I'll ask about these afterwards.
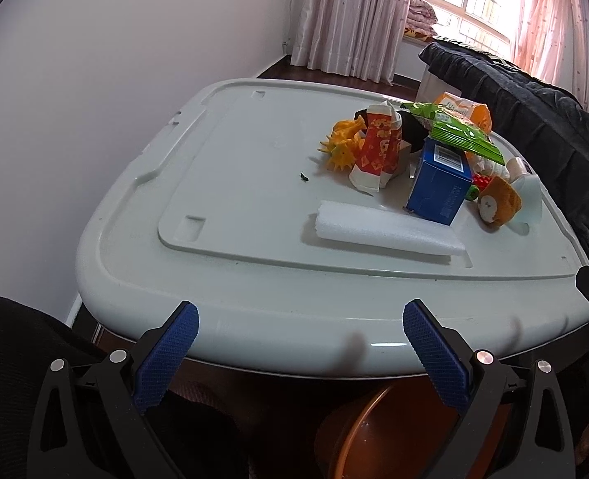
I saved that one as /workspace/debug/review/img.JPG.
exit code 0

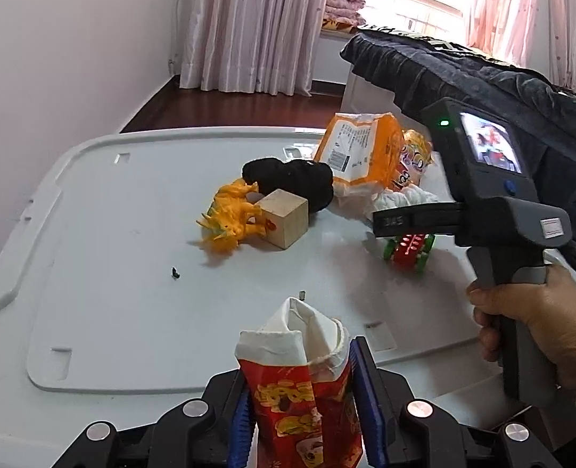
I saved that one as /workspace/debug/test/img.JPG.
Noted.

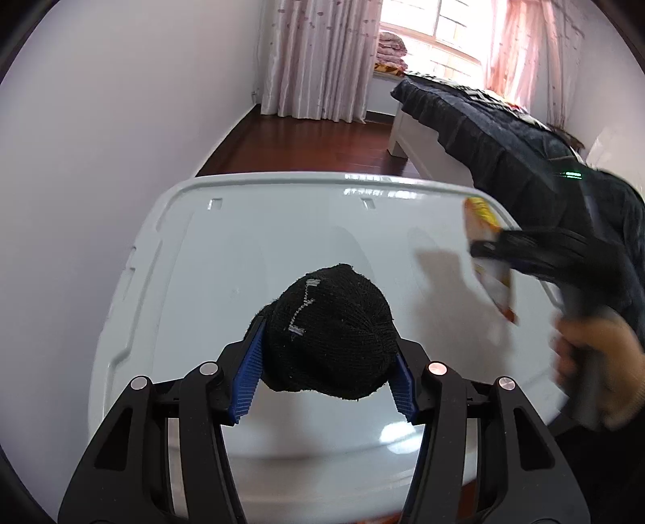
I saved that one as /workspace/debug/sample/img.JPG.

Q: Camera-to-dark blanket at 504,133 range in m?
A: Approx. 0.457 meters
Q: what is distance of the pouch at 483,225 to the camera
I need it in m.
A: Approx. 0.223 meters
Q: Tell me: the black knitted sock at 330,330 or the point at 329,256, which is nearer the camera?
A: The black knitted sock at 330,330
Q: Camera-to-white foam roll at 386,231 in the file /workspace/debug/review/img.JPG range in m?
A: Approx. 0.175 meters
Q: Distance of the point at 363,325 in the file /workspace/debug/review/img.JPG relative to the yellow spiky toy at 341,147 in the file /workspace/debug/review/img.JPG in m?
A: Approx. 0.161 meters
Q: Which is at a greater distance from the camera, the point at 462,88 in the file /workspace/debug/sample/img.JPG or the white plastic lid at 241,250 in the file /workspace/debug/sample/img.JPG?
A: The point at 462,88 in the file /workspace/debug/sample/img.JPG
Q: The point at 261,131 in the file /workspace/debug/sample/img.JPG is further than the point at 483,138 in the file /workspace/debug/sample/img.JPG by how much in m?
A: Approx. 0.955 meters
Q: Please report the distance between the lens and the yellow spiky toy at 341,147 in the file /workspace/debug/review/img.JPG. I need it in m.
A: Approx. 0.225 meters
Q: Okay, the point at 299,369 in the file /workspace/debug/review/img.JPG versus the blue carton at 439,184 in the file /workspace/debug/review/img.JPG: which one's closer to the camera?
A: The point at 299,369 in the file /workspace/debug/review/img.JPG
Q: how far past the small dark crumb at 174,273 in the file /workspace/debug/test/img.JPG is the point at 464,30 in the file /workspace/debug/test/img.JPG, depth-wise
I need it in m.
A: Approx. 1.988 meters
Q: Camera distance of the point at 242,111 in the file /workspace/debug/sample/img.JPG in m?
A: Approx. 1.309 meters
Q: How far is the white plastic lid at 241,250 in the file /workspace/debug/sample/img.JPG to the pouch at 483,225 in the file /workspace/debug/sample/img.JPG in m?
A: Approx. 0.272 meters
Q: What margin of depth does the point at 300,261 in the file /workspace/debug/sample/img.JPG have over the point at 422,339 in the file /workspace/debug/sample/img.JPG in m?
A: Approx. 0.049 meters
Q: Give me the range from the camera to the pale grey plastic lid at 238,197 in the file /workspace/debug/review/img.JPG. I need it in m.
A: Approx. 0.209 meters
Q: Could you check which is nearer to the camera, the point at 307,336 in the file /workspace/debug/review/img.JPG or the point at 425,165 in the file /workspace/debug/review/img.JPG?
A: The point at 307,336 in the file /workspace/debug/review/img.JPG
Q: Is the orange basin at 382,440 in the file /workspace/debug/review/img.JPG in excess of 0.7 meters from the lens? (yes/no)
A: No
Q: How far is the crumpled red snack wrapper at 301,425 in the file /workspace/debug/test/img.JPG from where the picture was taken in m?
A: Approx. 0.078 meters
